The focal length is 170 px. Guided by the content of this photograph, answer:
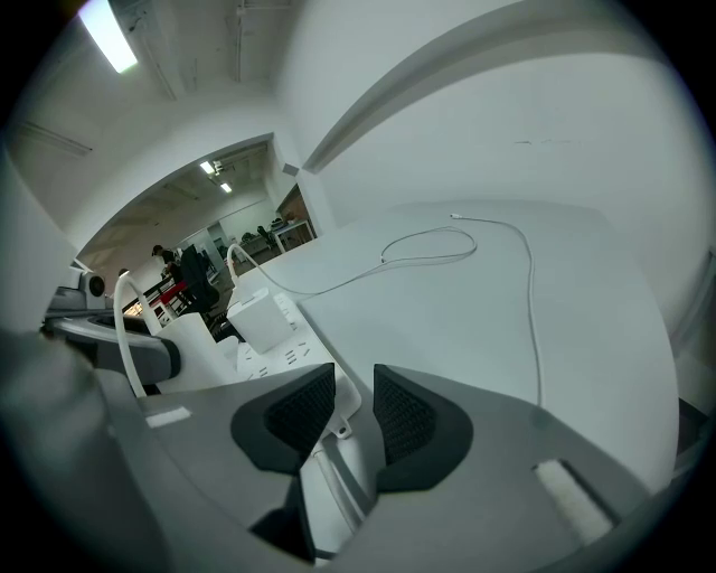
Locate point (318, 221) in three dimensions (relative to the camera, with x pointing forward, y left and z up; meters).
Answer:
(2.379, 0.614, 0.885)

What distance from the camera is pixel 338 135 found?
1297 mm

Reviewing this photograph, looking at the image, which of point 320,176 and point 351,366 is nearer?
point 351,366

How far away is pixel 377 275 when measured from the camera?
0.290 meters

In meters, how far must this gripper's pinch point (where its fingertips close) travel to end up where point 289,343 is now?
0.090

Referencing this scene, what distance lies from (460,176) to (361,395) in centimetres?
102.9

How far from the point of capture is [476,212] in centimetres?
45.3

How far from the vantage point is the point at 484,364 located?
0.110m

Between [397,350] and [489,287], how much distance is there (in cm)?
14.2

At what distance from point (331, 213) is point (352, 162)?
1.041m

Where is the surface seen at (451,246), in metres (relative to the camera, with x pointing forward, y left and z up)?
(0.302, -0.180, 0.066)

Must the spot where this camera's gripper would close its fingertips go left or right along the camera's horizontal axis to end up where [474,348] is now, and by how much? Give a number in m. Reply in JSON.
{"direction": "right", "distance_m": 0.109}

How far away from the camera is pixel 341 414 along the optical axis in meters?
0.102

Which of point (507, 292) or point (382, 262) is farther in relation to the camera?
point (382, 262)

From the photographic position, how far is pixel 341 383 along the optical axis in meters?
0.109

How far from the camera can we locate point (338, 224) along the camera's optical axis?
236.0 cm

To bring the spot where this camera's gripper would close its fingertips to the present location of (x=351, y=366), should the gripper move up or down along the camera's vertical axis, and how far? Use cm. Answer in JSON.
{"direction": "down", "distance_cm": 3.0}

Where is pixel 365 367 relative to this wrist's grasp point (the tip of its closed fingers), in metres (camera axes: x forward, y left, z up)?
(0.040, -0.012, -0.029)

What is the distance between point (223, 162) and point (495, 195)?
5208 millimetres

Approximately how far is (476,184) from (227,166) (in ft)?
17.688

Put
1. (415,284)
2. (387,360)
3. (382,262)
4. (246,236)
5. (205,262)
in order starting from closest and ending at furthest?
(387,360) < (415,284) < (382,262) < (205,262) < (246,236)

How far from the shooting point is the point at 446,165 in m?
0.750

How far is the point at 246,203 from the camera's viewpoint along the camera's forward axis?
452.0cm

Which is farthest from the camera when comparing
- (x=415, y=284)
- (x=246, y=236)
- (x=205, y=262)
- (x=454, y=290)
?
(x=246, y=236)

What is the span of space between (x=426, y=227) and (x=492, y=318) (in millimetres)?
360

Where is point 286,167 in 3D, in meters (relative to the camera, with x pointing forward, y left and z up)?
(2.027, 1.040, 1.623)

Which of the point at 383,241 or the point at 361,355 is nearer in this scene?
the point at 361,355
